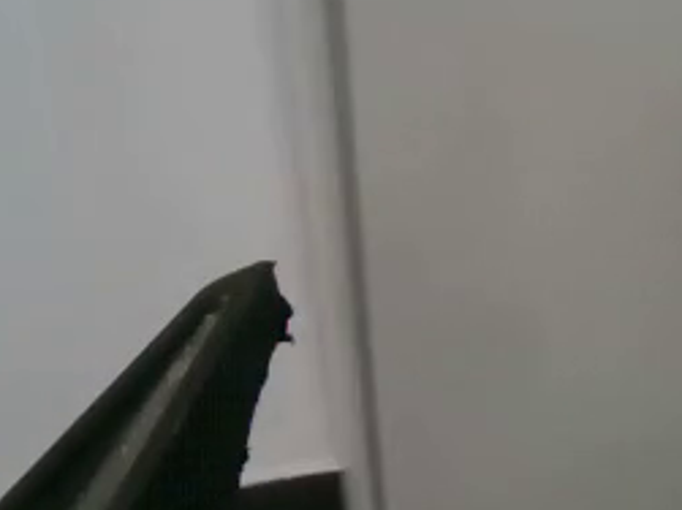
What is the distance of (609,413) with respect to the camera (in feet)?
1.378

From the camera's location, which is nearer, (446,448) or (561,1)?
(561,1)

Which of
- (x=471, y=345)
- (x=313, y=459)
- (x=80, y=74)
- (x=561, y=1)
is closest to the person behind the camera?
(x=561, y=1)

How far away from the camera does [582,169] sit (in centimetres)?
34.1

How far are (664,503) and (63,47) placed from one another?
16.67 inches

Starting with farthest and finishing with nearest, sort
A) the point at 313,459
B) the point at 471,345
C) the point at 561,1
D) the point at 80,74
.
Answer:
1. the point at 313,459
2. the point at 80,74
3. the point at 471,345
4. the point at 561,1

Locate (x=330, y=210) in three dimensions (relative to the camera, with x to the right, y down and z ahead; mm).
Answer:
(-3, -16, 337)

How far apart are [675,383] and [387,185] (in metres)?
0.194

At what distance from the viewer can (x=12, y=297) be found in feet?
2.001

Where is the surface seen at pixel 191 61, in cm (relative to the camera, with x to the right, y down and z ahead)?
(-8.2, -11.1, 54.9)

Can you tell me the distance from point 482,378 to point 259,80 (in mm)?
253

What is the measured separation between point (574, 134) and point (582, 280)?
0.233 ft

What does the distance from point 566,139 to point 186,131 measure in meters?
0.295

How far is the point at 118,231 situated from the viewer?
59.6 centimetres

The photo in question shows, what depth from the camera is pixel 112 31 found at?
53.9 cm

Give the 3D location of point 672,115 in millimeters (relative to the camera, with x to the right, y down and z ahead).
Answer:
(130, -56, 334)

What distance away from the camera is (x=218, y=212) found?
0.596 m

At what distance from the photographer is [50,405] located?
65.4 centimetres

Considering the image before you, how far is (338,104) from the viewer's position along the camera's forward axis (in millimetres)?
312

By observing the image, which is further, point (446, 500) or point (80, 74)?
point (80, 74)

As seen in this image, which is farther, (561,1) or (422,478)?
(422,478)

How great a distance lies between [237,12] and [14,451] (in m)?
0.348

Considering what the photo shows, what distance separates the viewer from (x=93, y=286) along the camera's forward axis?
61.4cm
